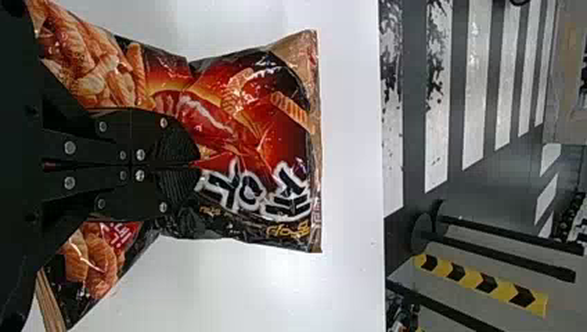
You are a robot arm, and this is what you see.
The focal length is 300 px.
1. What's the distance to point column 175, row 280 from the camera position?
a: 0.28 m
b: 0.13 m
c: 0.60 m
a
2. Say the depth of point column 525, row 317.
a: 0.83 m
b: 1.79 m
b
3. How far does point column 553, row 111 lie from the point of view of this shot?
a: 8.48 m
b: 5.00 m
b
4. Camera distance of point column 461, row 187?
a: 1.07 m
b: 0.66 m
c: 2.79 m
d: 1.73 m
c
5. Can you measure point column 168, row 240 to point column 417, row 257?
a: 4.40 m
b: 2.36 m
b
